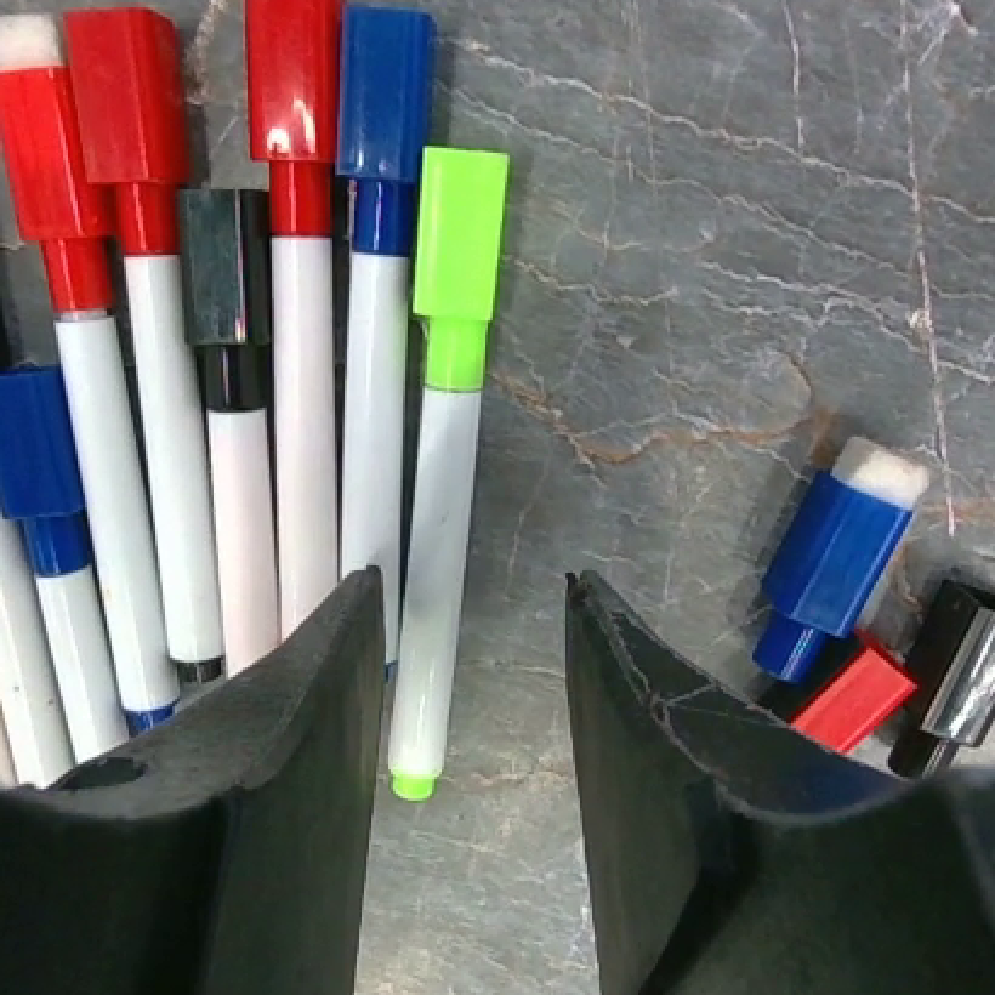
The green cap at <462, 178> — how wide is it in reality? 1.2 centimeters
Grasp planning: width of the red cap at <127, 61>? 1.4 centimeters
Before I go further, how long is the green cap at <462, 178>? 3.4 centimeters
